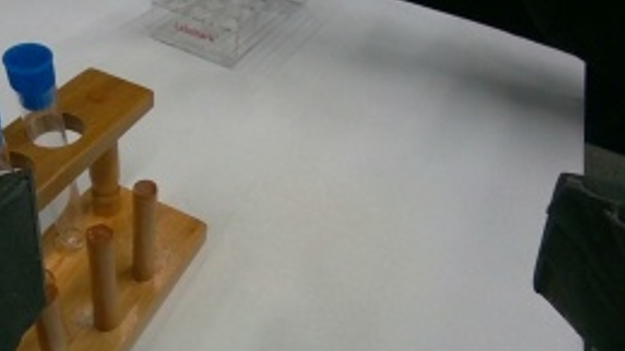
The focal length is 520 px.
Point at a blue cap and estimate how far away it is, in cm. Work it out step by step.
Position in the image: (30, 56)
Endpoints: (28, 44), (28, 109)
Apparent size = 109 - 44 = 65 px
Actual size ~ 2.2 cm
Depth = focal length * actual size / apparent size = 520 * 2.2 / 65 = 17.6 cm
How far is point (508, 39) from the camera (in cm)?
51.8
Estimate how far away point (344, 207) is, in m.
0.32
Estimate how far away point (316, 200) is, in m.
0.32
